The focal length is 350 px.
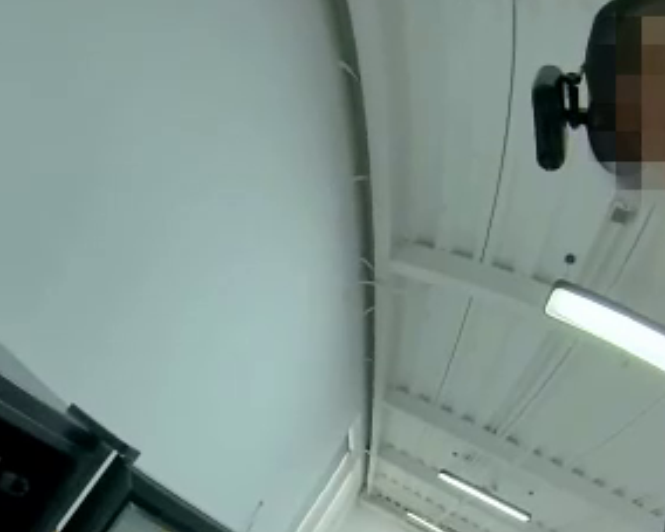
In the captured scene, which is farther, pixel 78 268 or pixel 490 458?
pixel 490 458

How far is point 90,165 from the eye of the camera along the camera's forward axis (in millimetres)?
671

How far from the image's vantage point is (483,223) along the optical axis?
2.10 meters

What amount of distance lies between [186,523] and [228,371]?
3.508ft

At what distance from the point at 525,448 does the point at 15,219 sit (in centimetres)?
412.1

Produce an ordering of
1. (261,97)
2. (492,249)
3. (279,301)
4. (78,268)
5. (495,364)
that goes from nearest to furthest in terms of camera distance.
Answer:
(78,268)
(261,97)
(279,301)
(492,249)
(495,364)

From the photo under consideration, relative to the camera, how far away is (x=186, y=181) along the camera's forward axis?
950 mm

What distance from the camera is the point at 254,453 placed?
5.616 feet

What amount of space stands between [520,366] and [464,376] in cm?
54.6

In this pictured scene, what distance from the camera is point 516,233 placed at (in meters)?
2.02

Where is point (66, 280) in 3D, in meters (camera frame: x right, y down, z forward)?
(-0.581, 0.002, 0.649)

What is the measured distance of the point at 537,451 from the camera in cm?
312.0

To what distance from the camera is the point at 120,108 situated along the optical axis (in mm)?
718

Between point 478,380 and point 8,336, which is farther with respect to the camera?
point 478,380

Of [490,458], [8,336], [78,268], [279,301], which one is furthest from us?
[490,458]

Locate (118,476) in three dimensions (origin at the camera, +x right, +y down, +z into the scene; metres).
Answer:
(-0.200, 0.199, 0.254)

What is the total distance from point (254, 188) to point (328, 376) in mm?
1601

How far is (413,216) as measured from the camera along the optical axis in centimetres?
230.3

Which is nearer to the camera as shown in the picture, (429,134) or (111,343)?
(111,343)

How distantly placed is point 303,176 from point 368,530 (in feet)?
17.01

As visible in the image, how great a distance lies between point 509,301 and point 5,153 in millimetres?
2315

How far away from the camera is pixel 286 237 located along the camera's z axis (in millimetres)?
1524

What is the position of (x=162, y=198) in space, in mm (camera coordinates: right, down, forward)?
(-434, -199, 884)
